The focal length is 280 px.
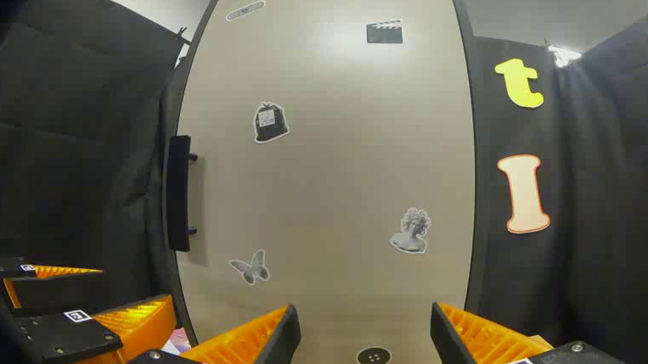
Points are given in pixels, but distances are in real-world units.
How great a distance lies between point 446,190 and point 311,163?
0.472 feet

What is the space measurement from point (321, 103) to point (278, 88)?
0.193 feet

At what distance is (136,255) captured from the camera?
80.3 centimetres

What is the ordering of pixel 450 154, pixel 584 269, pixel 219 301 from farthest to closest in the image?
pixel 584 269 → pixel 219 301 → pixel 450 154

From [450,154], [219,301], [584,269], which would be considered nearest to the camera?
[450,154]

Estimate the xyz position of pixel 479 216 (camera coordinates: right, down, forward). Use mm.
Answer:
(158, 41, 243)

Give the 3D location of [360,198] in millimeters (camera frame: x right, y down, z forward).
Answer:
(37, 19, 274)

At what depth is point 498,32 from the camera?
1130mm

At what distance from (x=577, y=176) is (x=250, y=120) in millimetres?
937

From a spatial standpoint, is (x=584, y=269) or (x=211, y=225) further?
(x=584, y=269)

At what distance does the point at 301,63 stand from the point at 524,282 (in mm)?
913

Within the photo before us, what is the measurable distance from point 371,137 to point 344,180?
58 mm

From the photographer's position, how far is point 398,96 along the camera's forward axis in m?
0.268

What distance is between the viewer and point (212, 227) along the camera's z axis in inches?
12.13

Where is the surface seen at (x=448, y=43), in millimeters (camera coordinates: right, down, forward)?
(140, -187, 256)

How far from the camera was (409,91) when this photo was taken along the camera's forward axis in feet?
0.870

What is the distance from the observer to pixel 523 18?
42.95 inches

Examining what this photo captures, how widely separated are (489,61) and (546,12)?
48.02 inches

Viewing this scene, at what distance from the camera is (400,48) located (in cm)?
26.9

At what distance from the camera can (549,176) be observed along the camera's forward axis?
2.195 feet

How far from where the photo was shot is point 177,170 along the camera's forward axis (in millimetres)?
280

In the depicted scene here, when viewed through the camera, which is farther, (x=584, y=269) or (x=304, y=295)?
(x=584, y=269)
